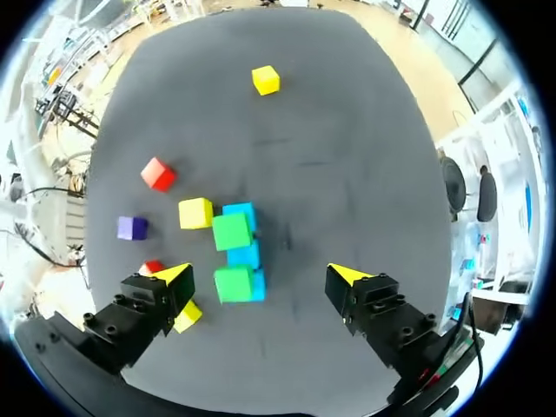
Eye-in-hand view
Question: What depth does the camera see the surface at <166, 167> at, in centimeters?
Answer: 21 cm.

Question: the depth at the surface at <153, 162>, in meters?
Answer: 0.20 m.

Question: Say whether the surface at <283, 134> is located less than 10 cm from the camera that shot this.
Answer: Nope.

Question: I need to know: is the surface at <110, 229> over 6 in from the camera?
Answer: Yep.

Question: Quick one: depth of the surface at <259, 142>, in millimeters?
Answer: 226 mm.

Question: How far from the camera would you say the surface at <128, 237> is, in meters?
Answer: 0.18 m.

